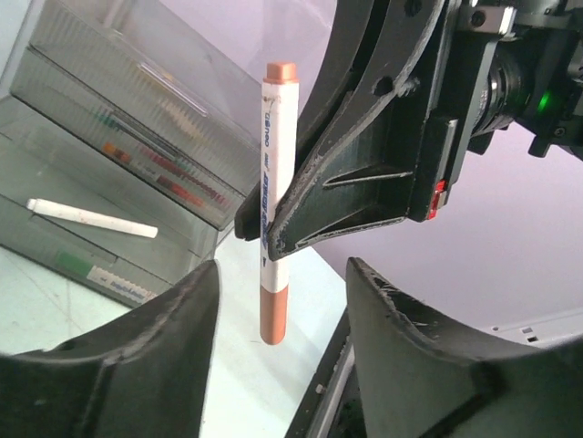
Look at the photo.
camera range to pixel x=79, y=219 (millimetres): 367
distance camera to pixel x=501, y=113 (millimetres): 223
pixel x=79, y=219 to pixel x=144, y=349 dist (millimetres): 348
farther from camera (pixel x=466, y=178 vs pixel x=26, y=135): pixel x=466, y=178
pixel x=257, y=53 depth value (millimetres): 488
